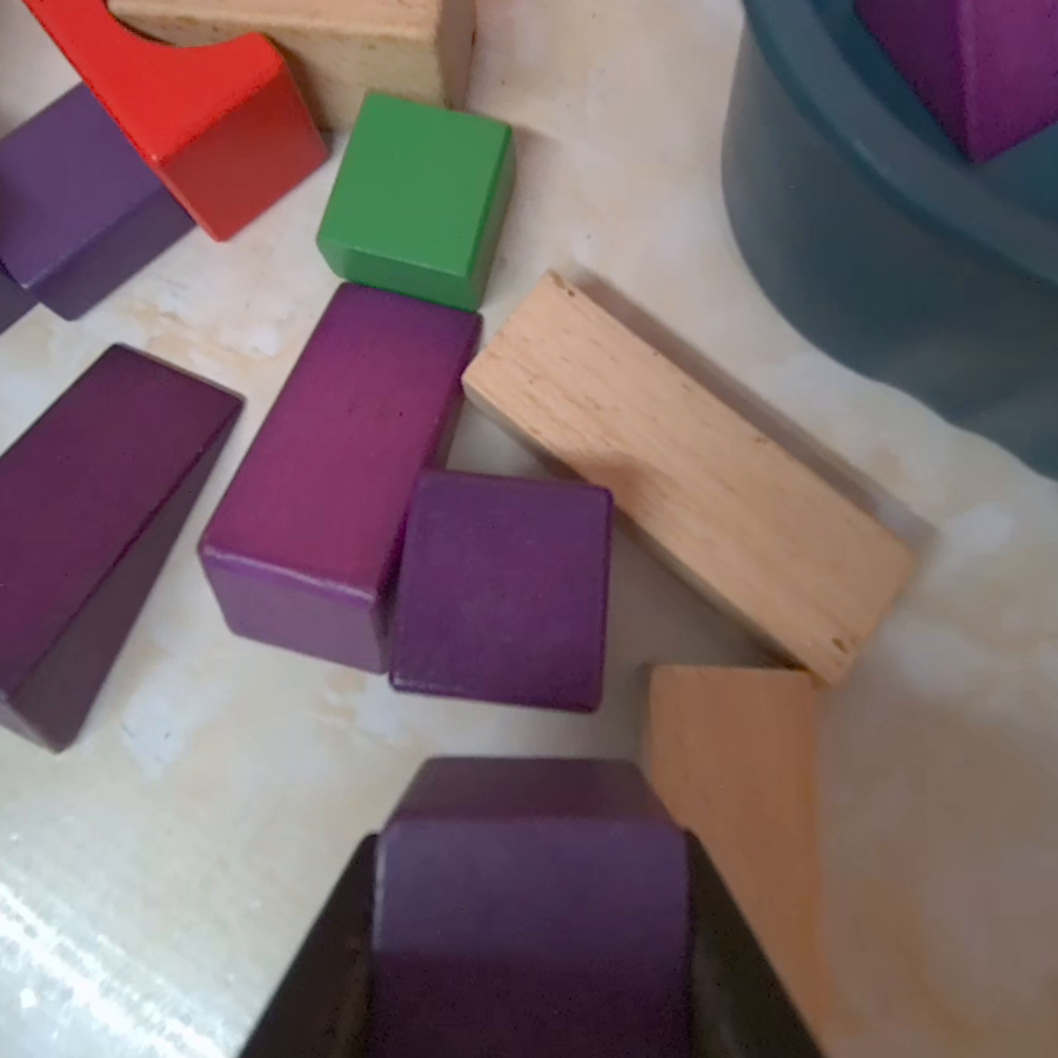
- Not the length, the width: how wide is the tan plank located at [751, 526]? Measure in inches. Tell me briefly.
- The real width of the tan plank located at [751, 526] is roughly 1.0 inches.
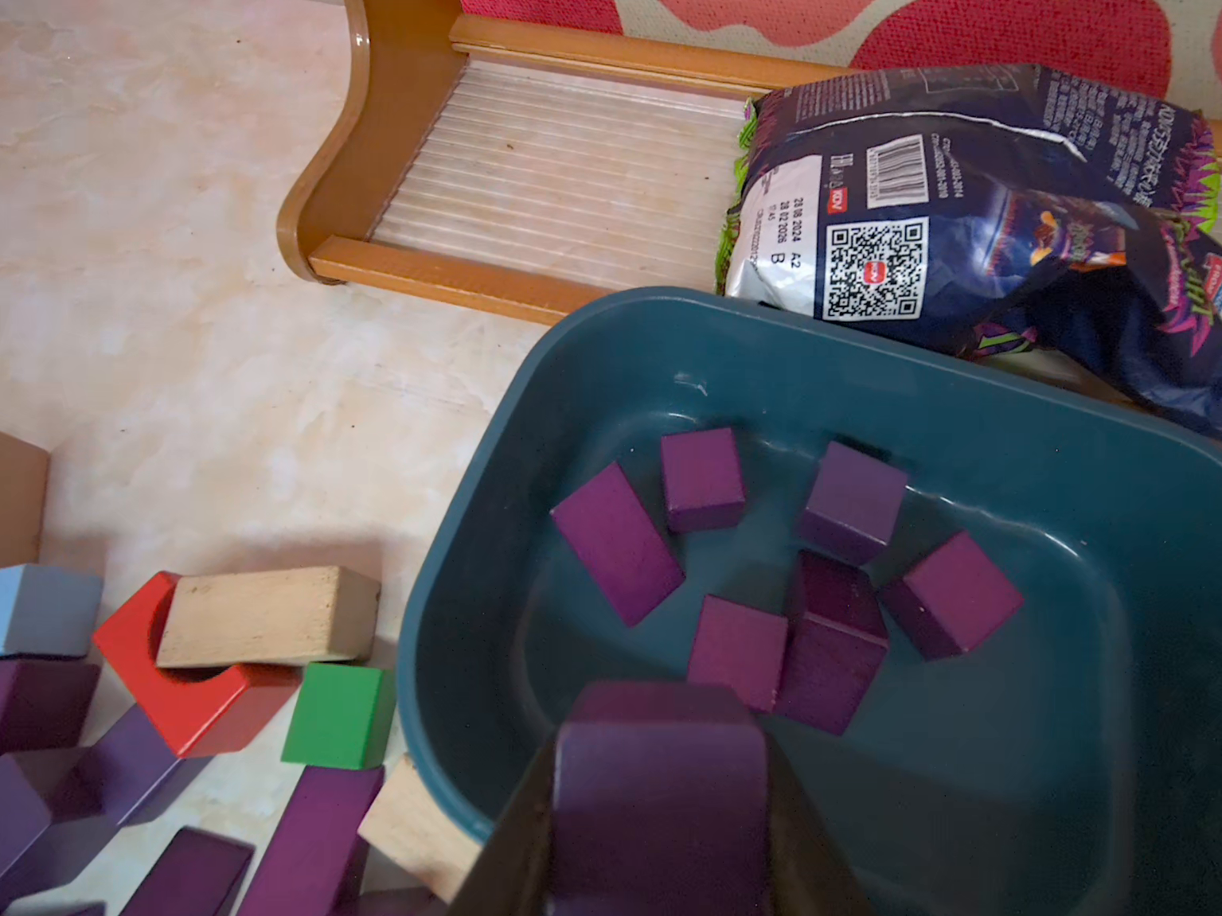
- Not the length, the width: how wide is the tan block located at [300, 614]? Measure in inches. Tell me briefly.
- The real width of the tan block located at [300, 614] is roughly 1.2 inches.
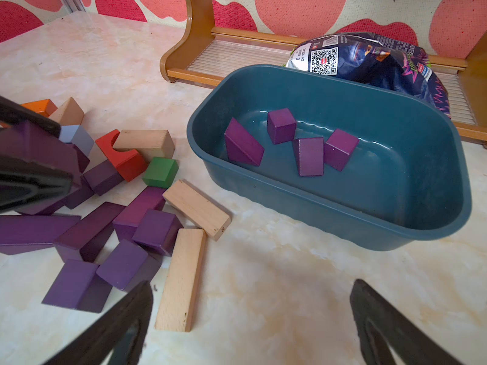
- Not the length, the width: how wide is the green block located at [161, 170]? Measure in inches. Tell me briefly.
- The real width of the green block located at [161, 170] is roughly 1.3 inches.
